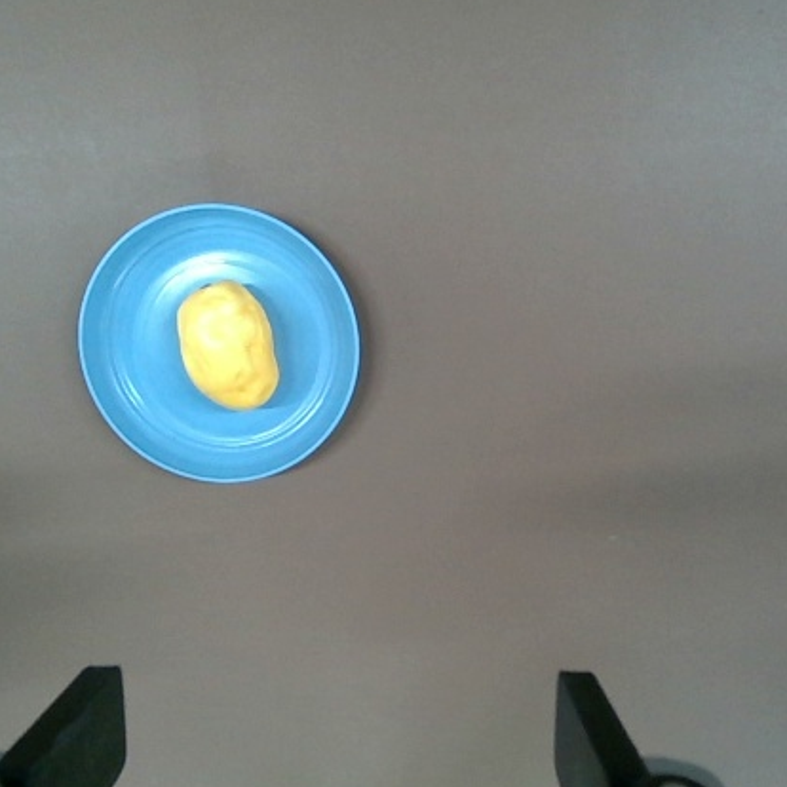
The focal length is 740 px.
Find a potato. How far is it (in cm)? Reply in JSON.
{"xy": [225, 329], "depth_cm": 49.0}
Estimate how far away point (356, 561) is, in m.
0.584
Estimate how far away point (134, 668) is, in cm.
60.7
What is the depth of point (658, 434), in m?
0.560
